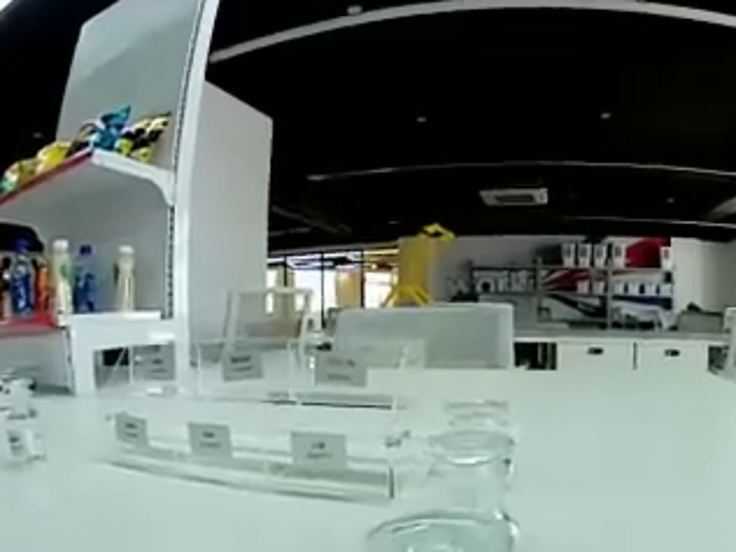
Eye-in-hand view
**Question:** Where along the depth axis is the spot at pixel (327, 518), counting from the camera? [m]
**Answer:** It's 0.326 m away.

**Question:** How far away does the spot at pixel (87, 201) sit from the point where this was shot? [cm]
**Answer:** Depth: 123.8 cm.

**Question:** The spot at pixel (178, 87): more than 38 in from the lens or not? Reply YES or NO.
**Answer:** YES

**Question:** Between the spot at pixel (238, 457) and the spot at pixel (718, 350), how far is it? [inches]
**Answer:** Close to 104.7 in.

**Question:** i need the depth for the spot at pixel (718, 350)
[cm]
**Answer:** Roughly 214.9 cm from the viewpoint.

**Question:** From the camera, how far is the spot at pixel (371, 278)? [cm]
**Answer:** The depth is 588.0 cm.

